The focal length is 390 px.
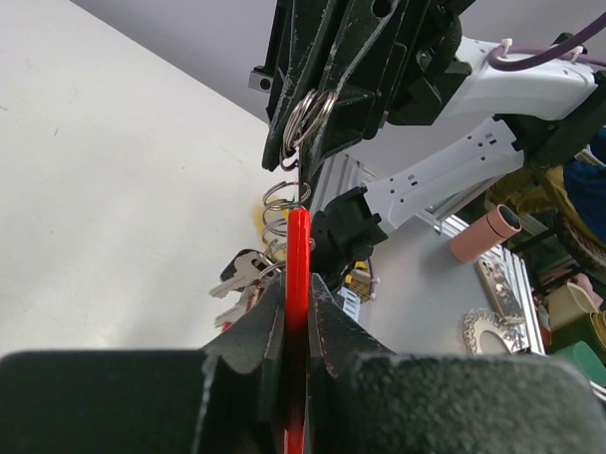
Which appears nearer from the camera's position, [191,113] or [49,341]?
[49,341]

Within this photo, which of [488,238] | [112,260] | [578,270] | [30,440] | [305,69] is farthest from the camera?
[578,270]

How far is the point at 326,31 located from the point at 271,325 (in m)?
0.13

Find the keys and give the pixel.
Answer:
[241, 280]

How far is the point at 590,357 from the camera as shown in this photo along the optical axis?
1.99 m

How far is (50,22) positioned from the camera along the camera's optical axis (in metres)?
0.64

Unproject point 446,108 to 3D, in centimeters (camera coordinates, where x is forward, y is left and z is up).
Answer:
(33.7, -12.3, 10.2)

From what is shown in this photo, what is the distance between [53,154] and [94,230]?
124 mm

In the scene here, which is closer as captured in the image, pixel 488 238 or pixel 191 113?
pixel 191 113

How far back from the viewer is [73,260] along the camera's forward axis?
1.463 ft

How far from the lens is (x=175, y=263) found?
0.51 metres

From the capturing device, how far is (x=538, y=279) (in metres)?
2.63

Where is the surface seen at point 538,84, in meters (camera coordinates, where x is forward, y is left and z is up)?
(0.368, -0.222, 0.135)

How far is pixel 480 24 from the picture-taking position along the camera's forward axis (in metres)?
0.62

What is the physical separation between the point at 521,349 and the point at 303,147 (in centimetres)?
81.0

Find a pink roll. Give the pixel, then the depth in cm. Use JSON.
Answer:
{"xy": [486, 231], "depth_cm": 79.2}

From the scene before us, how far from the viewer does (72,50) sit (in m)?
0.63

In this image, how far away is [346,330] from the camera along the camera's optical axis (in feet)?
0.29

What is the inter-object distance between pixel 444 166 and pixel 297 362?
0.45m
